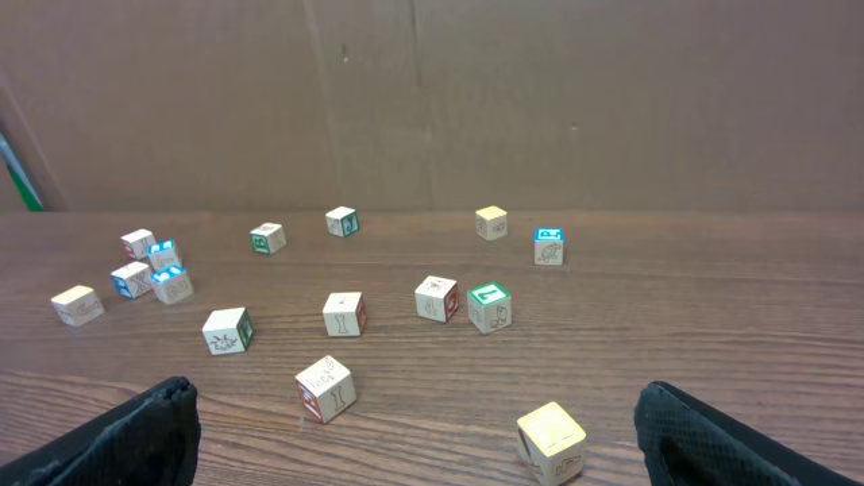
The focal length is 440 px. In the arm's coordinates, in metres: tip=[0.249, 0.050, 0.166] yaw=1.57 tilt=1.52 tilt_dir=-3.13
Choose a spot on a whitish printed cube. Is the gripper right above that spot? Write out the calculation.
Whitish printed cube: pixel (326, 385)
Spot straight below the gripper: below the image
Offset right in the image ≈ -0.092 m
Offset up in the image ≈ 0.164 m
Image right, in the arm's axes = (cos(yaw), sin(yaw)) = (cos(1.57), sin(1.57)) = (0.001, 1.000)
Image up, in the arm's axes = (-sin(yaw), cos(yaw)) = (-1.000, 0.001)
Move = offset right × image right + offset up × image up = -0.092 × (0.001, 1.000) + 0.164 × (-1.000, 0.001) = (-0.164, -0.092) m
Goal = tip + move = (0.249, 0.050) + (-0.164, -0.092) = (0.085, -0.042) m
Distance to move = √((-0.164)² + (-0.092)²) = 0.188 m
Lined up (within 0.02 m)? 0.188 ≥ 0.02, so no
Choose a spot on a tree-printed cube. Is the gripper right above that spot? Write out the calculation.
Tree-printed cube: pixel (490, 309)
Spot straight below the gripper: below the image
Offset right in the image ≈ 0.036 m
Offset up in the image ≈ 0.247 m
Image right, in the arm's axes = (cos(yaw), sin(yaw)) = (cos(1.57), sin(1.57)) = (0.001, 1.000)
Image up, in the arm's axes = (-sin(yaw), cos(yaw)) = (-1.000, 0.001)
Move = offset right × image right + offset up × image up = 0.036 × (0.001, 1.000) + 0.247 × (-1.000, 0.001) = (-0.247, 0.036) m
Goal = tip + move = (0.249, 0.050) + (-0.247, 0.036) = (0.002, 0.086) m
Distance to move = √((-0.247)² + 0.036²) = 0.250 m
Lined up (within 0.02 m)? 0.250 ≥ 0.02, so no
